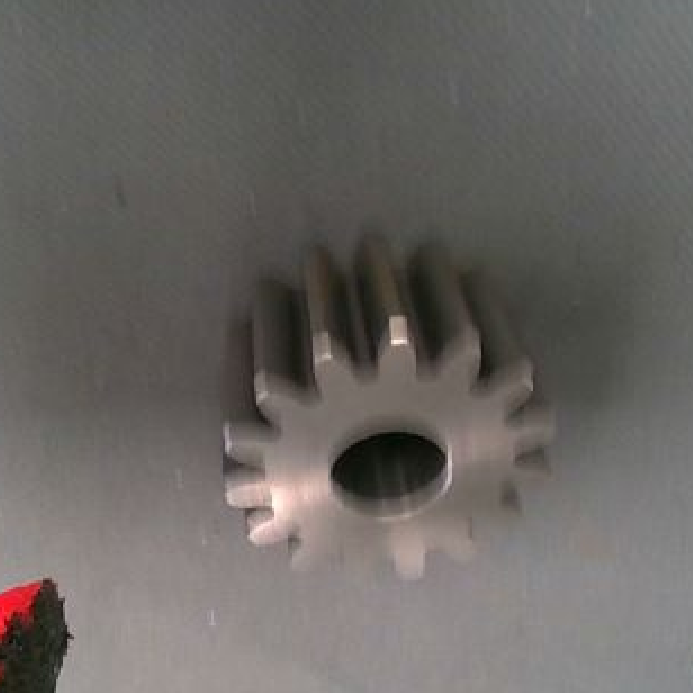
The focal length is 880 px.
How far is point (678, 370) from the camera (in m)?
0.132
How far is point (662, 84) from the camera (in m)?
0.104
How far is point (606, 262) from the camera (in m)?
0.119
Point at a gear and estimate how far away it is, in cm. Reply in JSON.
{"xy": [388, 412], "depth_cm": 10.0}
